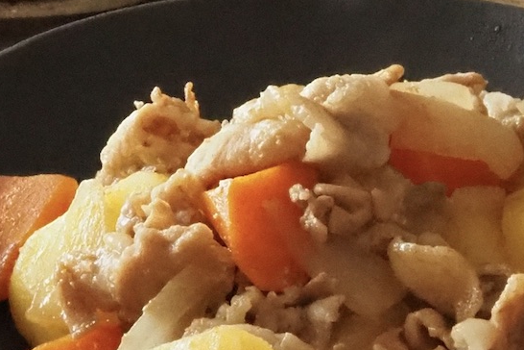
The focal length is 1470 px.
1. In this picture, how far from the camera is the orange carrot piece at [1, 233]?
Roughly 368 mm.
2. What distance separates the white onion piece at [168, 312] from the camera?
Roughly 320 mm.
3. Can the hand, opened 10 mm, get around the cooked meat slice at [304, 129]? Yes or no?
No.
